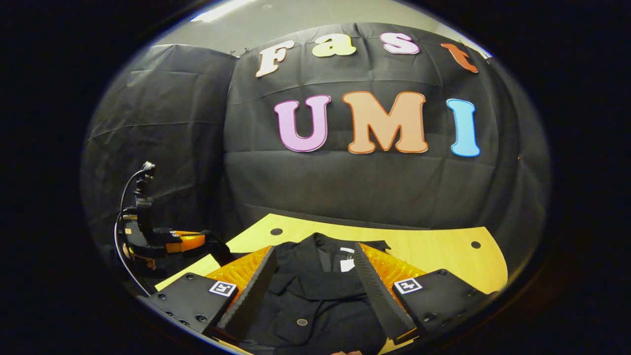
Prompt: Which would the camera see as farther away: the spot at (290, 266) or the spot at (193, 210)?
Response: The spot at (193, 210)

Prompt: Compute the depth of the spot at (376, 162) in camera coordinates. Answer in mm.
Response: 612 mm

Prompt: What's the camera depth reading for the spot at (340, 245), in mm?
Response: 521 mm

